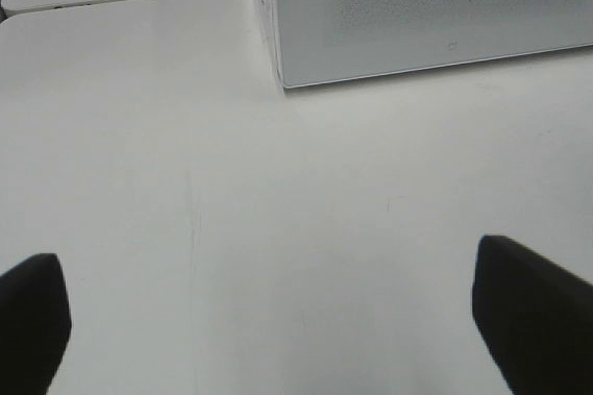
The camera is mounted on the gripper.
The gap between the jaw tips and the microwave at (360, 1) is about 39.0 cm.
